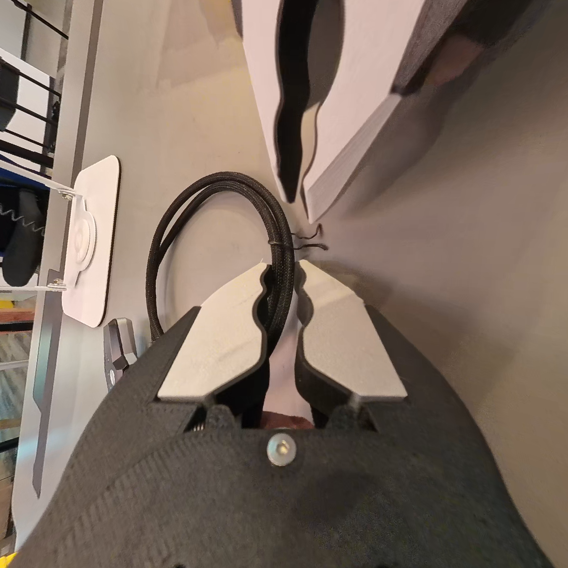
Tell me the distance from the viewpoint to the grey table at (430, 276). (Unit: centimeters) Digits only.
10.8
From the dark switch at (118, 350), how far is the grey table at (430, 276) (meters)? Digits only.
0.243
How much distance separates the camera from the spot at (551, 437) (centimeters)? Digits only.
8.4
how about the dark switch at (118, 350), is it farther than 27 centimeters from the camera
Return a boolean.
False
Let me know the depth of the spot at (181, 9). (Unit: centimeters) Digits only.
24.4
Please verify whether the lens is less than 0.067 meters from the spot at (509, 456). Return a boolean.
False
